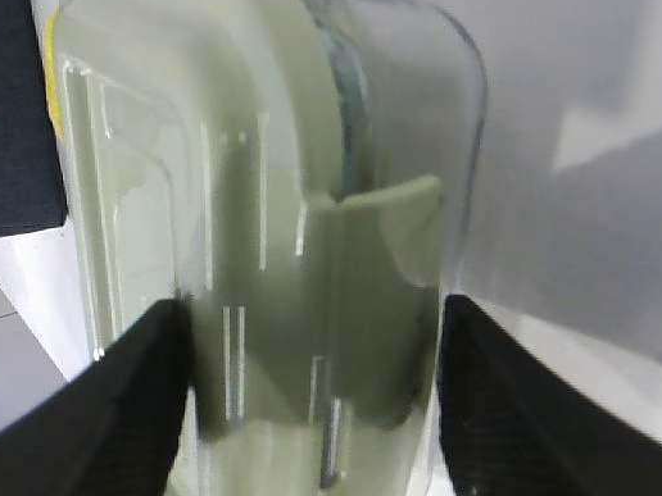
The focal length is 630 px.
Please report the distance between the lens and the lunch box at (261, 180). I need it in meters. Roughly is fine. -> roughly 0.09m
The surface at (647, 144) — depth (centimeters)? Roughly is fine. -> roughly 11cm
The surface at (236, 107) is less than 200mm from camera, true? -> yes
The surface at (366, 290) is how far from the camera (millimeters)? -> roughly 97mm
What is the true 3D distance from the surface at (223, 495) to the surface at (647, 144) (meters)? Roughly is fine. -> roughly 0.10m
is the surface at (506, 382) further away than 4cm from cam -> yes
